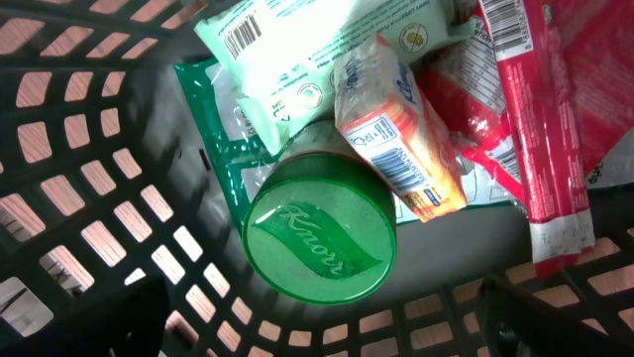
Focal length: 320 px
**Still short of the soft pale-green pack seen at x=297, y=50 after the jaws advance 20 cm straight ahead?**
no

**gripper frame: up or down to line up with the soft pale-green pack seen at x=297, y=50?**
up

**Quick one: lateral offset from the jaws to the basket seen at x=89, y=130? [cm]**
13.2 cm left

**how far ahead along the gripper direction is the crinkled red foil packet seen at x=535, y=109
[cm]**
7.5 cm

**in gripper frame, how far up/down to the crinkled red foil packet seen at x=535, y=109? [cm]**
3.6 cm up

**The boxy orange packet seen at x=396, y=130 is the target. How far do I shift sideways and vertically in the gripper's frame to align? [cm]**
2.8 cm right, then 3.7 cm up

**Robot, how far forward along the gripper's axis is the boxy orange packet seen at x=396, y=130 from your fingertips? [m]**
0.039 m

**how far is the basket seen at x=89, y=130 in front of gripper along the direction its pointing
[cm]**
10.6 cm

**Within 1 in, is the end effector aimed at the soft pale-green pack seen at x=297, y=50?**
no

